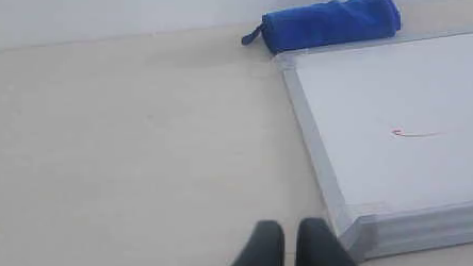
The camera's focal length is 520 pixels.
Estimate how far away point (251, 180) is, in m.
0.416
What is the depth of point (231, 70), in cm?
57.0
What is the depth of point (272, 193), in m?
0.402
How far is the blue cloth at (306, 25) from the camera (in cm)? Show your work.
True span ≈ 17.2 cm
Endpoints: (249, 34), (398, 11)
Span in pixels = √((398 − 249)² + (34 − 11)²) = 151 px
Depth = focal length × true span ÷ span in pixels = 520 × 17.2 ÷ 151 = 59.2 cm
